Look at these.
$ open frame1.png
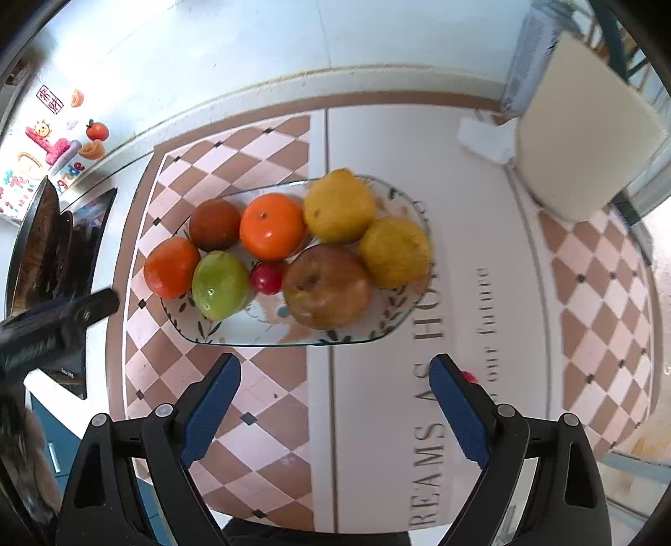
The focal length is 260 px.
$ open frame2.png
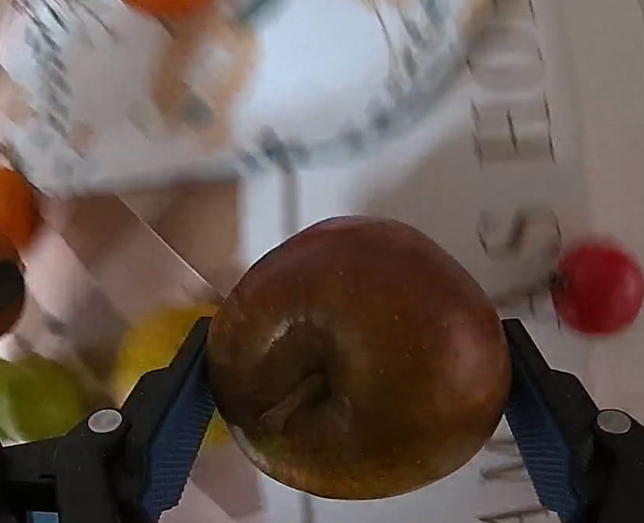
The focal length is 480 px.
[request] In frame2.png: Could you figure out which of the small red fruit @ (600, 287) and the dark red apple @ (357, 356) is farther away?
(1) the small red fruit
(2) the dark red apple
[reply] (1) the small red fruit
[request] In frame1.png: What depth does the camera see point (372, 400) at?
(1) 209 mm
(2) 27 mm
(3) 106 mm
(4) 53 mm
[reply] (1) 209 mm
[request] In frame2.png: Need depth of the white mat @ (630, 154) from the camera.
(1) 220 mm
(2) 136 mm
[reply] (2) 136 mm
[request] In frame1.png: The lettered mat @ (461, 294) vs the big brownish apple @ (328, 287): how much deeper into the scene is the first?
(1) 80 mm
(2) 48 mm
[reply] (2) 48 mm
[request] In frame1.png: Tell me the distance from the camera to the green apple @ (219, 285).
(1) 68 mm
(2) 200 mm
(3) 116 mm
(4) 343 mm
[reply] (2) 200 mm
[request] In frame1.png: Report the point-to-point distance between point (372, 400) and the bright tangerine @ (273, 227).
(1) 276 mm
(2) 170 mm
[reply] (2) 170 mm
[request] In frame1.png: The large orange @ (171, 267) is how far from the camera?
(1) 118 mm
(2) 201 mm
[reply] (2) 201 mm
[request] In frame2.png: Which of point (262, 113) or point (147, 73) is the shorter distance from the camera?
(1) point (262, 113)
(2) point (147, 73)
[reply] (1) point (262, 113)
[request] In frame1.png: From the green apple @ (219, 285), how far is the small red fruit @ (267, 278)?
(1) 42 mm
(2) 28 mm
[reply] (1) 42 mm
